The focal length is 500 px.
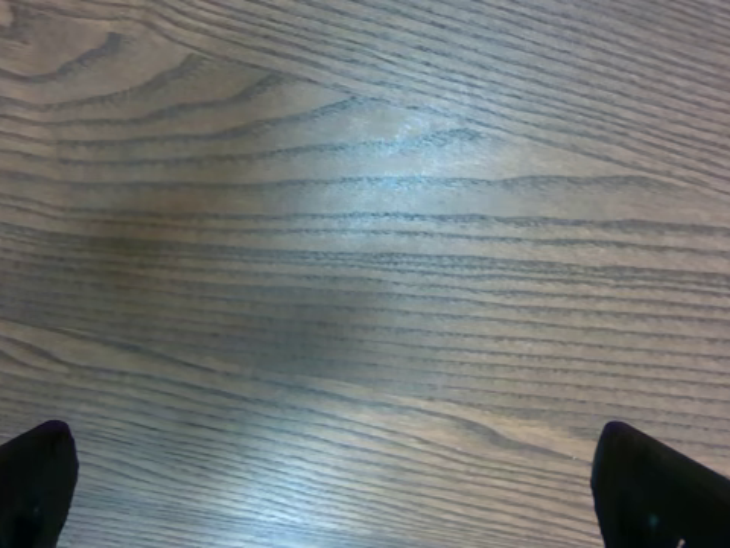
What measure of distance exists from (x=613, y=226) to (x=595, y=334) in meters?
0.05

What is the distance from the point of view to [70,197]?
18.7cm

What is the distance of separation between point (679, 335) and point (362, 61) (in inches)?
7.57

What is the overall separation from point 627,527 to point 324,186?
154mm

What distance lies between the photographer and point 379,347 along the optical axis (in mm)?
219

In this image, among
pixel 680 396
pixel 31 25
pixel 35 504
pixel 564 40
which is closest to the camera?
pixel 35 504

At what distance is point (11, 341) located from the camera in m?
0.19

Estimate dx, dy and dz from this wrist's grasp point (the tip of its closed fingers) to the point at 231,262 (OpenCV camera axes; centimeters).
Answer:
(-4.7, -3.9, 10.8)

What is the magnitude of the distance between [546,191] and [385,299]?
0.08 m

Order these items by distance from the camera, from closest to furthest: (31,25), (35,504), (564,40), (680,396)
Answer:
1. (35,504)
2. (31,25)
3. (564,40)
4. (680,396)

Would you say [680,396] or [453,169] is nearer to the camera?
[453,169]

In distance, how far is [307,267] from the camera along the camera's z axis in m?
0.21

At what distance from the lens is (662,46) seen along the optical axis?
216 millimetres

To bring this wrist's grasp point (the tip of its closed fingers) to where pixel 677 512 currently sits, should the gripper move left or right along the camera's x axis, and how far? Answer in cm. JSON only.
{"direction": "right", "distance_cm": 5.0}

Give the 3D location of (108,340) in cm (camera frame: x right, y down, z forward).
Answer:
(-10.8, 2.8, 20.0)

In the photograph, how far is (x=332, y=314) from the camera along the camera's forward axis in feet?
0.70

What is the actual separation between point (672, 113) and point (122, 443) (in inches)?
10.99

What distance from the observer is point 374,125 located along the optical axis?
0.20 metres

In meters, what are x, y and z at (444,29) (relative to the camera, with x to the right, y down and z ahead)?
(0.032, -0.098, 0.200)

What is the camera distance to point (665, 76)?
219 millimetres

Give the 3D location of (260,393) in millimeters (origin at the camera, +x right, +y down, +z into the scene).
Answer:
(-46, 53, 214)

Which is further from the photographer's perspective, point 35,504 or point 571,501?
point 571,501

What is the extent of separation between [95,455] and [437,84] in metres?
0.22

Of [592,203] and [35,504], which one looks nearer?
[35,504]

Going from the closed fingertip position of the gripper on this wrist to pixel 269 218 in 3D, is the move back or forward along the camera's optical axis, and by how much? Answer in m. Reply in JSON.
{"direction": "forward", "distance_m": 0.107}

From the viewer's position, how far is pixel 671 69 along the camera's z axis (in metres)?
0.22

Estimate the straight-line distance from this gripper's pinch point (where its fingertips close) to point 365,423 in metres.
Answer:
0.14
